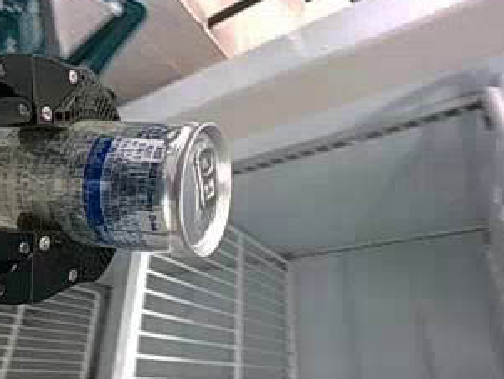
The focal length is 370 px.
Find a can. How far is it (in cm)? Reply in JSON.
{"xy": [119, 181], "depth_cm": 12.4}
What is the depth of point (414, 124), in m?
0.281
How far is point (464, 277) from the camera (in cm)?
48.1
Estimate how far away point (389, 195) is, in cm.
39.0
